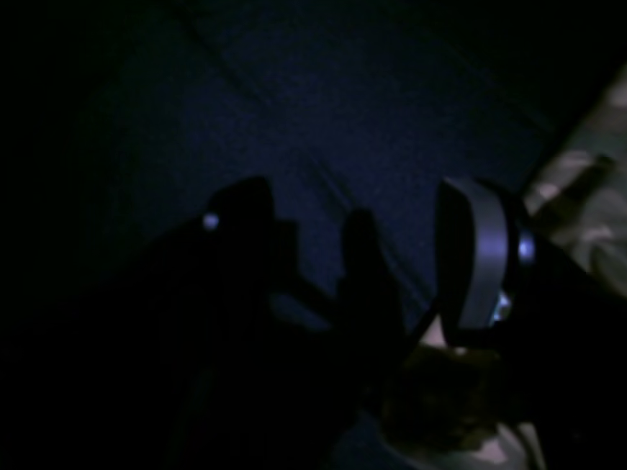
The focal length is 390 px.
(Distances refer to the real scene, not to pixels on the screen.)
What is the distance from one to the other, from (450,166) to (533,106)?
0.197 feet

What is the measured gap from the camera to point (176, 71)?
25.2cm

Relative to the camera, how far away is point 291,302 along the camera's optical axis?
0.708 feet

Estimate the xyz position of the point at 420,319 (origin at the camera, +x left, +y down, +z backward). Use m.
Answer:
(-0.056, 0.044, -0.199)

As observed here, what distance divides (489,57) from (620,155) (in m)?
0.091

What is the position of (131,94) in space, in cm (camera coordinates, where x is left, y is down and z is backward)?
(11.0, -8.6, -25.5)

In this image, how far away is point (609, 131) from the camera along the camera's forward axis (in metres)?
0.185

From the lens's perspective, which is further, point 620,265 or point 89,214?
point 89,214

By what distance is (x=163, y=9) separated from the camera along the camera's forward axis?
0.261m

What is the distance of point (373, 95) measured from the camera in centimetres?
22.6

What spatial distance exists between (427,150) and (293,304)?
0.372 ft

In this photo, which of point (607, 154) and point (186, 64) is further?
point (186, 64)

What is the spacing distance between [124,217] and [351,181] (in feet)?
0.442

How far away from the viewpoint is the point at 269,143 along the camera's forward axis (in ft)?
0.763

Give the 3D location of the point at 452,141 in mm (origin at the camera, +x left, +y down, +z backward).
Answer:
(-79, -53, -213)

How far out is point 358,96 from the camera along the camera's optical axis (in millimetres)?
227

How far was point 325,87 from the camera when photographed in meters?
0.232

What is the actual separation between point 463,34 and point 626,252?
0.499 ft

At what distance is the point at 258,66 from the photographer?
242 millimetres

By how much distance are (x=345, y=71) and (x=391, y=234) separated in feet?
0.332
